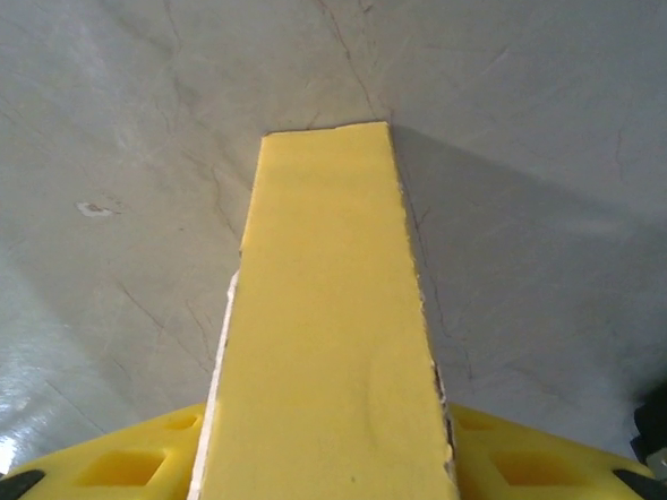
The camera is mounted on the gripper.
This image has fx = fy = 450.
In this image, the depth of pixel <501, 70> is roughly 9.8 cm.
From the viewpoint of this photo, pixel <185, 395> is 20.2 cm away.
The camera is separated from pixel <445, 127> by 10.8 cm.
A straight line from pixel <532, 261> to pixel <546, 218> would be 1.8 cm long.
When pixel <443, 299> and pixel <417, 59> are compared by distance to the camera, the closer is pixel <417, 59>.
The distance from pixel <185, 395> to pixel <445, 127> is 16.5 cm.
